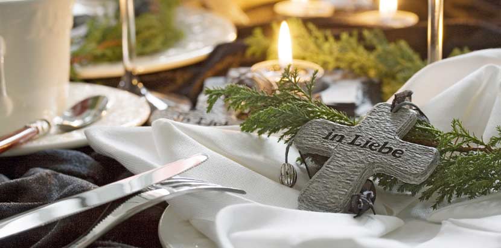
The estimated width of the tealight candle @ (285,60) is 42 mm.
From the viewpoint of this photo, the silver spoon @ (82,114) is 592 mm away.
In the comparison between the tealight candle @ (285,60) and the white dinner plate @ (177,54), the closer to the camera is the tealight candle.
